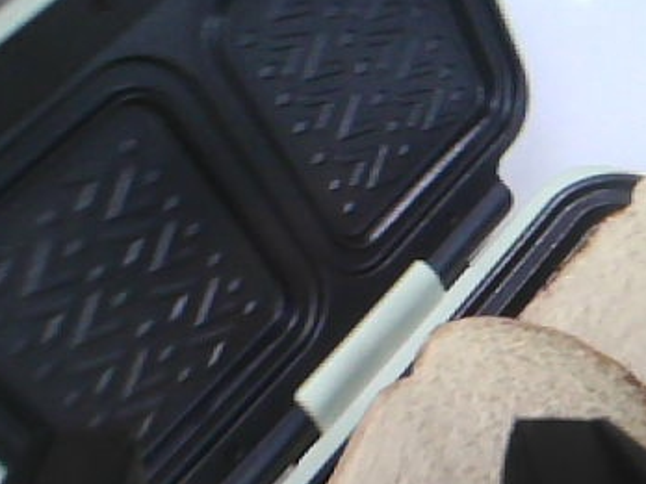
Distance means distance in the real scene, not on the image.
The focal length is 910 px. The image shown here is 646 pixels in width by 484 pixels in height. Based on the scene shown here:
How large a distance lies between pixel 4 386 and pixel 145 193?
2.84 inches

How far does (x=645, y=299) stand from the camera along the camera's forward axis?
31.6 centimetres

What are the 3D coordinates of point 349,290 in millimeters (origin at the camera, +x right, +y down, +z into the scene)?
(10, 18, 346)

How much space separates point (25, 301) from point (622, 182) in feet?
0.79

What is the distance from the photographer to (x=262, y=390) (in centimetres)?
33.2

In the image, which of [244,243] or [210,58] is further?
[244,243]

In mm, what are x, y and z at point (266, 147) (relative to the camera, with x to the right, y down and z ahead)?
(-19, -32, 313)

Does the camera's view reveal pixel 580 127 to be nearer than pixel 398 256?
No

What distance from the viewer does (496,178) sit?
386mm

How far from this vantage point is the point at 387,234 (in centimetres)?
35.5

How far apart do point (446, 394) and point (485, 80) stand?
138 mm

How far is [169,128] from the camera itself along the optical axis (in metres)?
0.29

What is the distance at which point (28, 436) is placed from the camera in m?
0.28

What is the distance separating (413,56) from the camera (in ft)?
1.15

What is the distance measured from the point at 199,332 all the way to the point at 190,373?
1.5cm

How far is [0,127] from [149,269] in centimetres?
6.9

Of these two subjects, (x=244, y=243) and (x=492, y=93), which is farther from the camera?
(x=492, y=93)

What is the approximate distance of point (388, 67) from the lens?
1.125 feet

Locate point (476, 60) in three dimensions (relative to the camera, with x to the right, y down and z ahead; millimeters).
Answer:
(62, -73, 370)

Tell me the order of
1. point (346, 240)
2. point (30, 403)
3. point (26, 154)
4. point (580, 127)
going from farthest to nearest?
point (580, 127), point (346, 240), point (30, 403), point (26, 154)

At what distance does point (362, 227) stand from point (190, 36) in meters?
0.11

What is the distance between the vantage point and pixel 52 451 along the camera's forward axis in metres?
0.11

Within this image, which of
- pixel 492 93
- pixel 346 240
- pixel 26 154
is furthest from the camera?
pixel 492 93
